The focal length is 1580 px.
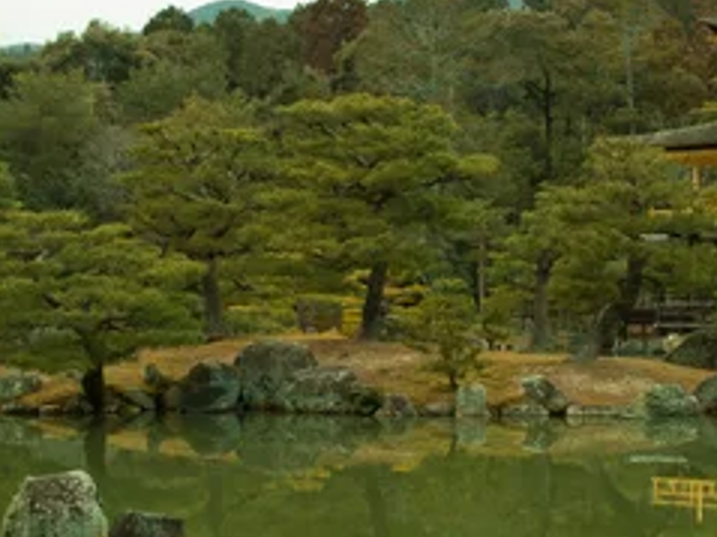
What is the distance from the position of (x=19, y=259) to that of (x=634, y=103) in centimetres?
2760

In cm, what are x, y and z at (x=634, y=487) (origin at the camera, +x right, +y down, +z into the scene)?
(240, 190, 1355)

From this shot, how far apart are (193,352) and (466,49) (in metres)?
25.5

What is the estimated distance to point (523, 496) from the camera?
520 inches

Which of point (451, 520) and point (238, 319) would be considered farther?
point (238, 319)

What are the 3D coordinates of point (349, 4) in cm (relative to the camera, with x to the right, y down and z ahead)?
(-33, -1033, 6248)

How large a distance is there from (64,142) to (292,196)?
1581cm

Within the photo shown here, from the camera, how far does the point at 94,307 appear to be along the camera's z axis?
66.7ft

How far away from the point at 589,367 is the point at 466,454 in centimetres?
524

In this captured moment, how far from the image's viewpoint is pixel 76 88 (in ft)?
124

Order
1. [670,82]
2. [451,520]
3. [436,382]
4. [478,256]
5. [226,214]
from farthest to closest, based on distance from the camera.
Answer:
[670,82]
[478,256]
[226,214]
[436,382]
[451,520]

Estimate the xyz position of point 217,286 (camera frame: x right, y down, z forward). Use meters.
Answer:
(-2.26, 0.29, 25.50)

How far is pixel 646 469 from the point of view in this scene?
581 inches

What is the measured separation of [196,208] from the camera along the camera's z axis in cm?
2460

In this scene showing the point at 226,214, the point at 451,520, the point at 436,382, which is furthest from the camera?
the point at 226,214

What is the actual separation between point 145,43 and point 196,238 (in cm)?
3237

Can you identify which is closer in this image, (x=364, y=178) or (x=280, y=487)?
(x=280, y=487)

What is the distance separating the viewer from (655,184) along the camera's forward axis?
72.2 ft

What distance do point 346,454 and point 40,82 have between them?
22894 millimetres

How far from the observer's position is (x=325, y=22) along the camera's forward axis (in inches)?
2443

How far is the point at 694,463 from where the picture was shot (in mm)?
15172

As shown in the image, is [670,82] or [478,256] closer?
[478,256]

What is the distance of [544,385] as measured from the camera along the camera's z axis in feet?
66.4
